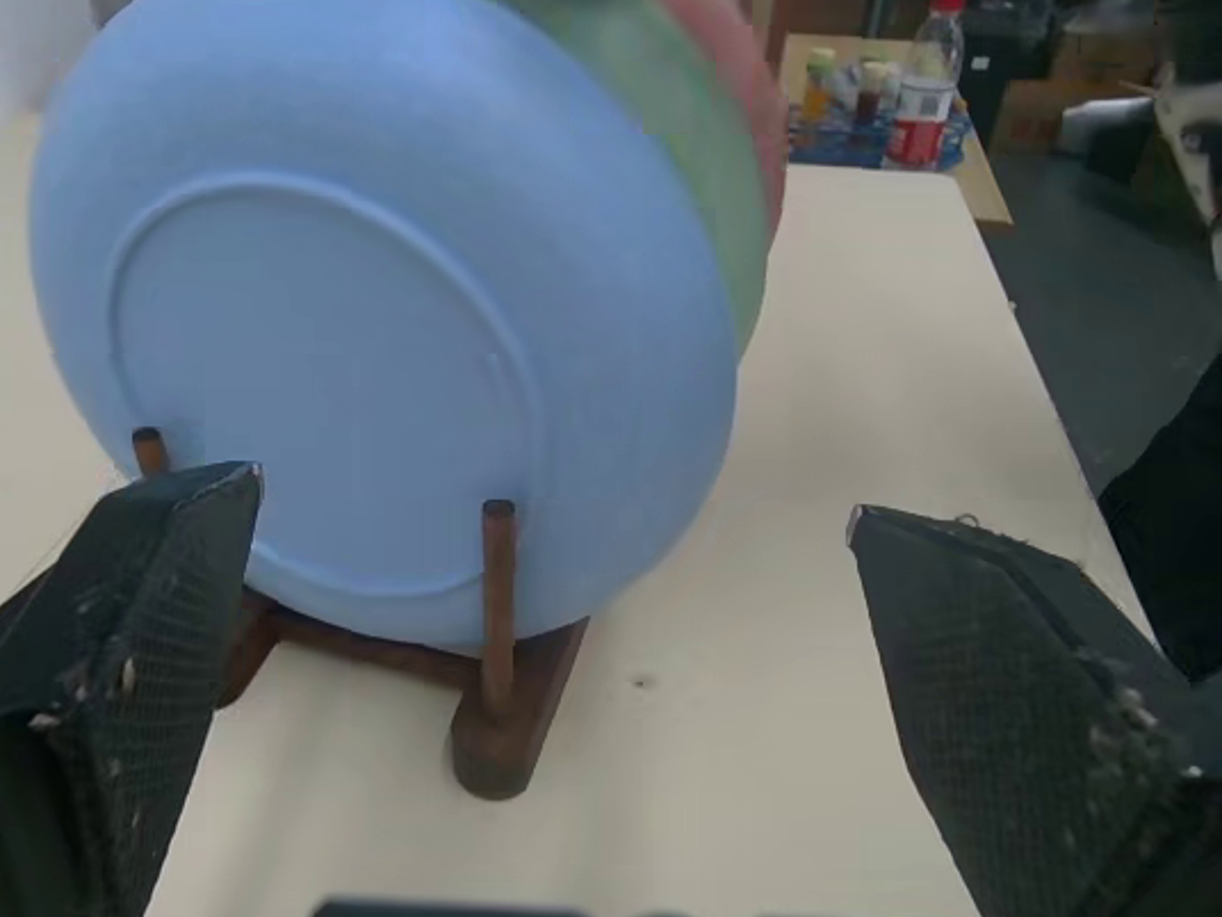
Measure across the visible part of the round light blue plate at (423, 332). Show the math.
Physical size ≈ 15.5 cm
Edge pixels: (99, 37), (662, 550)
Apparent size = √((662 - 99)² + (550 - 37)²) = 762 px
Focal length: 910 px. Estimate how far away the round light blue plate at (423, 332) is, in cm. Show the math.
Depth = focal length · physical size / apparent size = 910 · 15.5 / 762 = 18.5 cm
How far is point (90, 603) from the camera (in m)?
0.07
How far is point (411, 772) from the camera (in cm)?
25.7
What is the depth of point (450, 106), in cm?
15.1
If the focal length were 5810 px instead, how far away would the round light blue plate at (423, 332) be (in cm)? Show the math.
Depth = focal length · physical size / apparent size = 5810 · 15.5 / 762 = 118.2 cm
